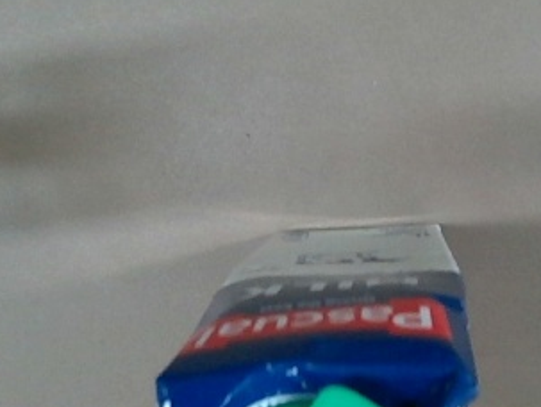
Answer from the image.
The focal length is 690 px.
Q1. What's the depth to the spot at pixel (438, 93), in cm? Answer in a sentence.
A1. The estimated depth of the spot at pixel (438, 93) from the camera is 29.5 centimeters.

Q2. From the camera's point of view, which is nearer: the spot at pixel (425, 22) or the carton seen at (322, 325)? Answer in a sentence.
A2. In the comparison between the spot at pixel (425, 22) and the carton seen at (322, 325), the closer to the camera is the carton seen at (322, 325).

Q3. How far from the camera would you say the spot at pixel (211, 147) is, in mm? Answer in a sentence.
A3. Looking through the camera, the spot at pixel (211, 147) is about 312 millimeters away.

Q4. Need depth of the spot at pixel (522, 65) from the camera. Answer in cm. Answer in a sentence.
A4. Looking through the camera, the spot at pixel (522, 65) is about 28.8 centimeters away.

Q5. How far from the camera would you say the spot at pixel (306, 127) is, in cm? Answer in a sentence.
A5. The distance between the lens and the spot at pixel (306, 127) is 30.5 centimeters.

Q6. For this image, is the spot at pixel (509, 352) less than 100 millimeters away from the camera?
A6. No

